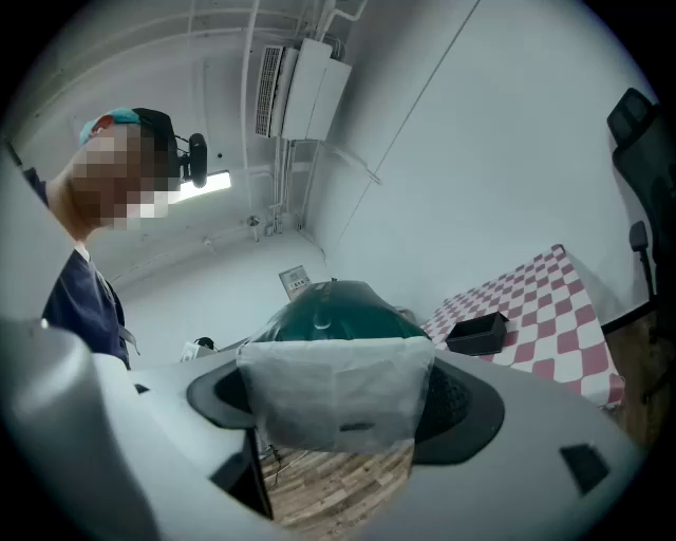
Looking through the camera, the spot at pixel x=313, y=237 is about 305 cm away.
The estimated distance from the spot at pixel x=269, y=368 to the spot at pixel x=445, y=263 is 147 cm.
The range from the camera to the spot at pixel x=269, y=368 is 7 cm.
